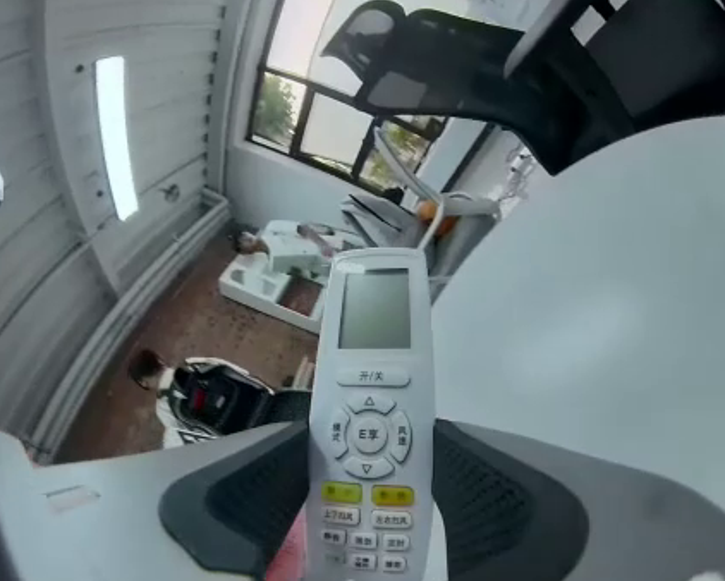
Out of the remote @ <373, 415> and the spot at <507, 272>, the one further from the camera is the spot at <507, 272>.
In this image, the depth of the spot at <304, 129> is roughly 287 cm.
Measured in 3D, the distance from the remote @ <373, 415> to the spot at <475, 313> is 20 cm.
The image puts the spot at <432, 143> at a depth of 261 cm.
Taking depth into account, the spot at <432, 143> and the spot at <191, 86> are 263 cm apart.
